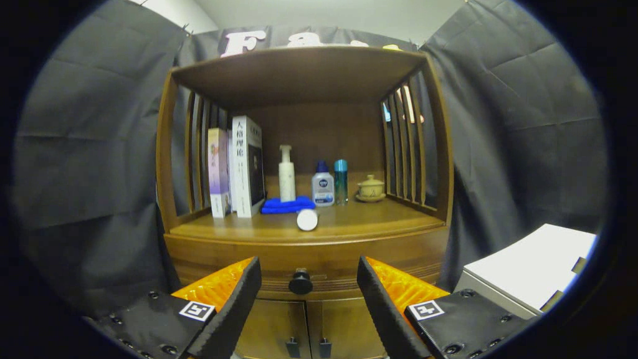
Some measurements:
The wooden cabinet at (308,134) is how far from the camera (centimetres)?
64.8cm
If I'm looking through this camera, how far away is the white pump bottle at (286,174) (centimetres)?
55.0cm
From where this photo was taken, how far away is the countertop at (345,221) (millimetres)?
399mm
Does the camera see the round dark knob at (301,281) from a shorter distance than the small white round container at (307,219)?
Yep
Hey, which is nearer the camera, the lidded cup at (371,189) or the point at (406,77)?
The point at (406,77)
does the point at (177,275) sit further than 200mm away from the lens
Yep
